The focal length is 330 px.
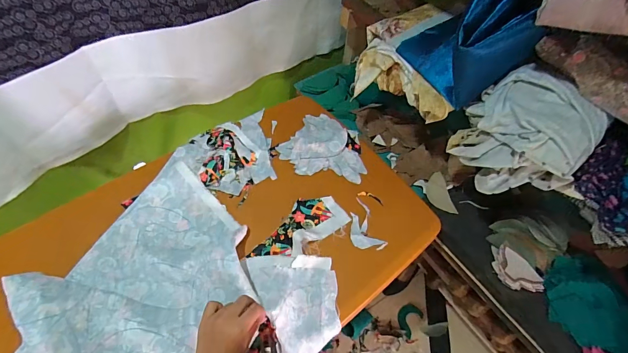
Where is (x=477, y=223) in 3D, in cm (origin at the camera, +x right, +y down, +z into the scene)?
(37.7, 10.9, 76.3)

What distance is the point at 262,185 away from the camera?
68.6 cm

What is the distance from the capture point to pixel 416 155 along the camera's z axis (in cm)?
87.8

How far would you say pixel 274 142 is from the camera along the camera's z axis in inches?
29.57

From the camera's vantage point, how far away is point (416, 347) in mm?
1187

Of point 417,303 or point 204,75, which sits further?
point 417,303

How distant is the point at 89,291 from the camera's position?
49.8cm

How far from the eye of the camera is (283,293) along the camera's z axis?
0.538m

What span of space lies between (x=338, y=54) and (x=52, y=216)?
35.16 inches

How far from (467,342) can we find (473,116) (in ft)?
3.105

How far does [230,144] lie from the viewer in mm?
709

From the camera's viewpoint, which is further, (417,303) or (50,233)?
(417,303)

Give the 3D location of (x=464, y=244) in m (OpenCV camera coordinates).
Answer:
(0.342, 0.153, 0.751)

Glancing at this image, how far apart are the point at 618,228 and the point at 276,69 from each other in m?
0.873

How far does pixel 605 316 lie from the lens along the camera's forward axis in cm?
65.2

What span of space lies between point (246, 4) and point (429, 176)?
24.29 inches

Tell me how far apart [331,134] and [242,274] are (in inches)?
14.86

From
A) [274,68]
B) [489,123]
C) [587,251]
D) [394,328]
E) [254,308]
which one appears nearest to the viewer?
[254,308]

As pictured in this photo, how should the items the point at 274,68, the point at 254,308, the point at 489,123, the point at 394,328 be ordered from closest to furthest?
the point at 254,308
the point at 489,123
the point at 274,68
the point at 394,328

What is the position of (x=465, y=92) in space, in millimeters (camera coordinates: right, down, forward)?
(267, -147, 582)

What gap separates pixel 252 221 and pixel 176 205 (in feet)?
0.484

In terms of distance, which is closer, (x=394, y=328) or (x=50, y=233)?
(x=50, y=233)

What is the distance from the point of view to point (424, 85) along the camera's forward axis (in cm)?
62.8
